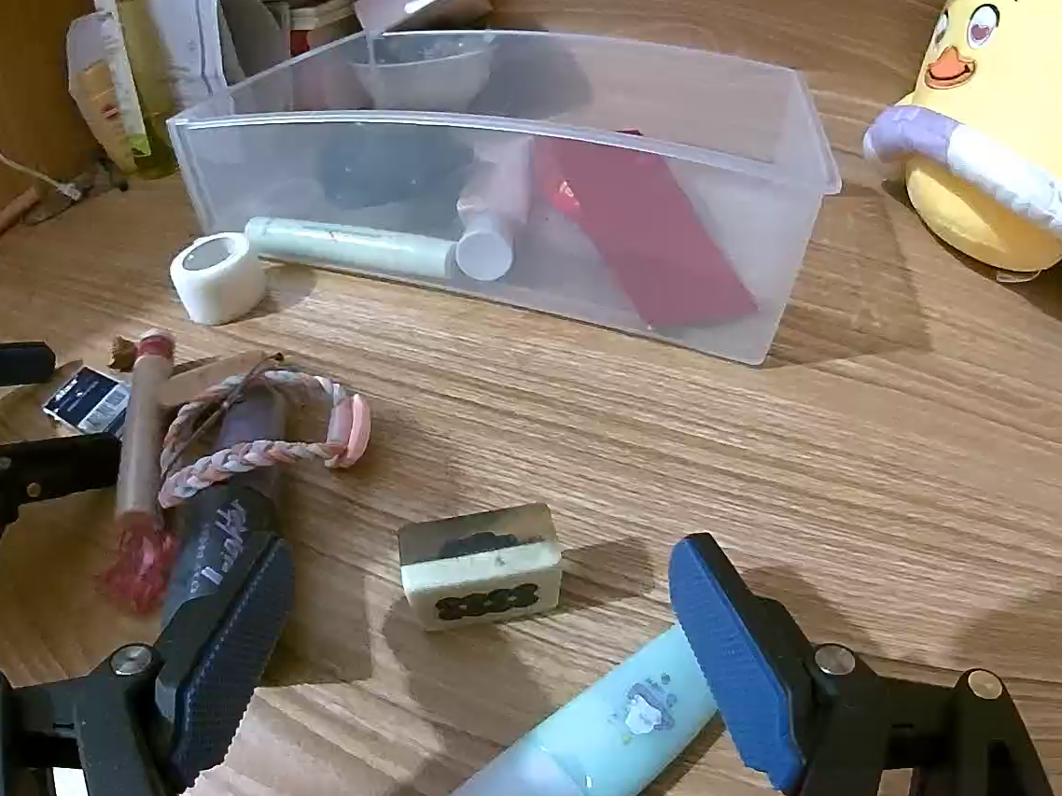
Input: Toward the mint-green tube, does the small block at column 482, row 565 need to move up or down in the image?
Output: down
Input: width of the small block at column 482, row 565 less than 60 mm?
Output: yes
